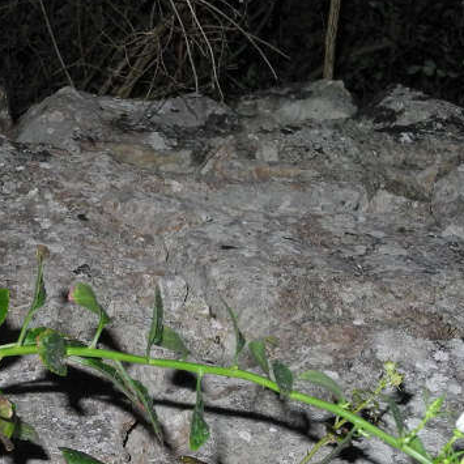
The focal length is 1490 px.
Checking the green leaf at (198, 421) against pixel (395, 201), the one with less depth is the green leaf at (198, 421).
Pixel (50, 199) lies at roughly 1015 mm from the camera.
The distance separating the green leaf at (198, 421) and pixel (4, 200) is roughly 426 mm.
A straight line from pixel (50, 199) to pixel (315, 186) would be 196 mm long.
The distance from the camera to pixel (4, 200) is 1012 mm.
